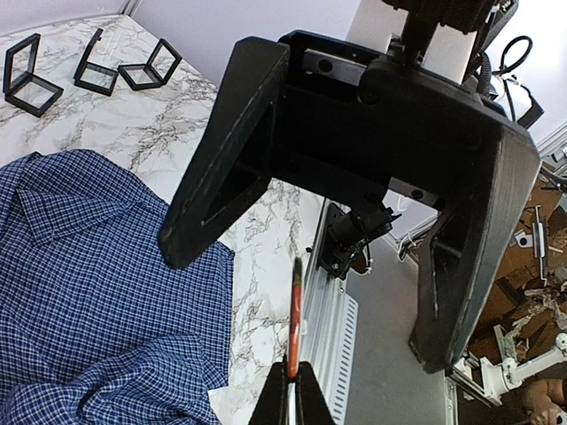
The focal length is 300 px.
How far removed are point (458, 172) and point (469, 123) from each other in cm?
2.2

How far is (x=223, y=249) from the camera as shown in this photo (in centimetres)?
40.5

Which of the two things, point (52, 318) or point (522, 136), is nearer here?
point (522, 136)

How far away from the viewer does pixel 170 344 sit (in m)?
0.253

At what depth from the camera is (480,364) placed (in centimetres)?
77.8

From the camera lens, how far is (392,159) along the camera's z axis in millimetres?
114

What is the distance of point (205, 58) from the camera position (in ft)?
2.122

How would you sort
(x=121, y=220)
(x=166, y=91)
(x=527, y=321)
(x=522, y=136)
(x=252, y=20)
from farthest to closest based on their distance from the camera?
(x=527, y=321), (x=252, y=20), (x=166, y=91), (x=121, y=220), (x=522, y=136)

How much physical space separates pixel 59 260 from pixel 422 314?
1.056ft

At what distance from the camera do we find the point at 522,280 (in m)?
2.287

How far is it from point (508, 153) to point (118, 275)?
0.338 meters

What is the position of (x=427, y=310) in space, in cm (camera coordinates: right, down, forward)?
(4.5, 3.0, 8.7)

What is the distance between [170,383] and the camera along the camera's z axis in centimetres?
21.4

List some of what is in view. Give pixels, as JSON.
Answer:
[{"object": "thin orange-rimmed disc", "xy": [294, 310]}]

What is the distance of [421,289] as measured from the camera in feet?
0.339

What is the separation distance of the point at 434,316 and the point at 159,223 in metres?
0.347

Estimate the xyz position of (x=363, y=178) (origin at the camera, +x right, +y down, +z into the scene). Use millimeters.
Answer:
(32, -17, 123)

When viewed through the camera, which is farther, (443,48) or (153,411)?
(153,411)
